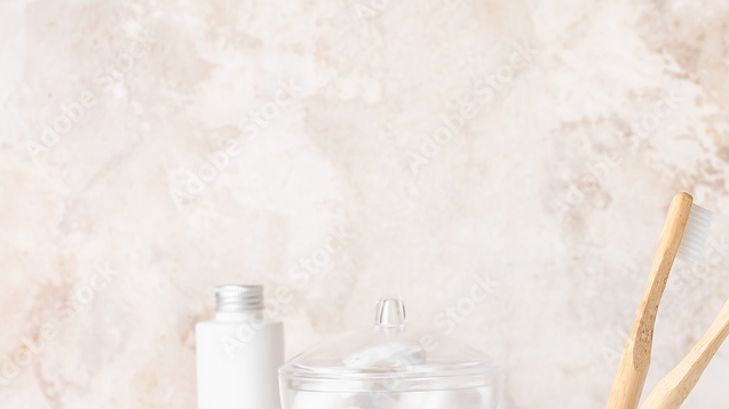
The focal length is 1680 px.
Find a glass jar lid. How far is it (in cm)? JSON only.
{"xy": [387, 354], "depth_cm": 74.1}
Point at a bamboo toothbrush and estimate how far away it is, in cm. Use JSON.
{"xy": [631, 386], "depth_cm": 63.2}
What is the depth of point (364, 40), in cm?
88.3
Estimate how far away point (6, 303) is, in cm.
88.7
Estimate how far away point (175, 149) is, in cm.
88.5
